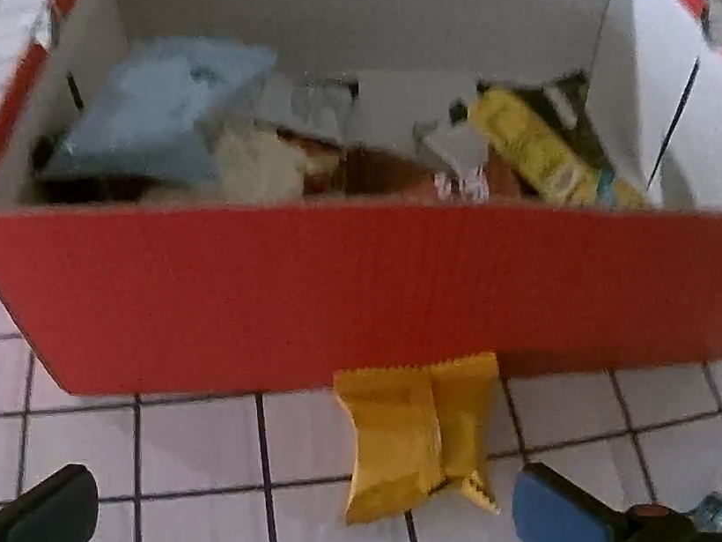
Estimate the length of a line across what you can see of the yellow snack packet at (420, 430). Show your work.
Physical size ≈ 4.6 cm
Opposite edges: (414, 367), (427, 499)
Size in the image = sqrt((427 - 414)^2 + (499 - 367)^2) = 133 px
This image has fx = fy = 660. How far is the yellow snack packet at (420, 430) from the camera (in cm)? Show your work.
Distance = focal length * physical size / size in the image = 660 * 4.6 / 133 = 22.8 cm
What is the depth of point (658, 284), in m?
0.187
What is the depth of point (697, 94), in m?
0.240
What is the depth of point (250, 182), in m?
0.213
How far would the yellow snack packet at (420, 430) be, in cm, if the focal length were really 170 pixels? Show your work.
Distance = focal length * physical size / size in the image = 170 * 4.6 / 133 = 5.9 cm
